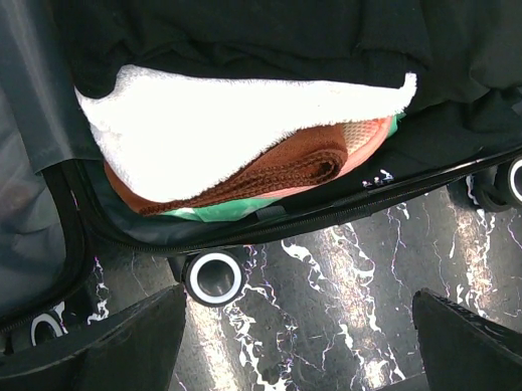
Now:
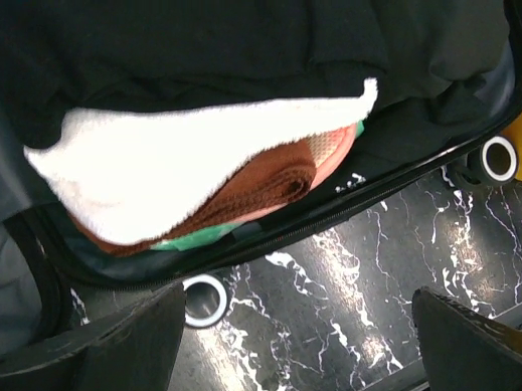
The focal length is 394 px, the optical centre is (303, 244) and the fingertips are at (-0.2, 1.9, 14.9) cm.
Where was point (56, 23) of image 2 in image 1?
out of view
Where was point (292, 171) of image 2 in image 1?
[324, 152]
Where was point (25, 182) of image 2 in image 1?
[70, 134]
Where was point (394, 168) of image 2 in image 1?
[423, 170]
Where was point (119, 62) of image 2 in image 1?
[180, 23]
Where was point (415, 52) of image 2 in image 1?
[457, 56]
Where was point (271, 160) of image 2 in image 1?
[305, 140]
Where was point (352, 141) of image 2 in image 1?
[385, 136]
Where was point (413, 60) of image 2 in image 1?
[455, 64]
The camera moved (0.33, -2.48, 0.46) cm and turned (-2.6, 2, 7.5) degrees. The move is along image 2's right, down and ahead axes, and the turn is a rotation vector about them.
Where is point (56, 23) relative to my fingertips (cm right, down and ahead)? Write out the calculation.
In image 1: out of view, so can't triangulate
Depth ≈ 17.6 cm
Right of the camera ≈ -11.2 cm
Down from the camera ≈ -10.1 cm
Offset = (right, down, depth) - fingertips = (-11.2, -10.1, 17.6) - (-0.2, 1.9, 14.9) = (-11.0, -12.0, 2.7) cm
Between the fingers? no
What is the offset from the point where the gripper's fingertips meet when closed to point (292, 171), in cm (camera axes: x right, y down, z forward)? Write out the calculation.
In image 1: (324, 152)
Lens distortion: small
Corrected for the turn = (324, 152) rotated by (2.6, -2, -7.5) degrees = (297, 132)
Parallax in y = 132 - 171 = -39 px
Pixels from centre = 132 - 244 = -112 px
Depth = (focal length * move down - pixels from centre * move ahead) / parallax = (394 * (-2.48) - (-112) * 0.46) / (-39) = (-977.12 - (-51.52)) / (-39) = -925.6 / (-39) = 23.7 cm
Right of the camera = (x - centre x) * depth / focal length = (292 - 303) * 23.7 / 394 = -0.7 cm
Down from the camera = (y - centre y) * depth / focal length = (171 - 244) * 23.7 / 394 = -4.4 cm
Offset = (right, down, depth) - fingertips = (-0.7, -4.4, 23.7) - (-0.2, 1.9, 14.9) = (-0.5, -6.3, 8.8) cm
Between the fingers? no
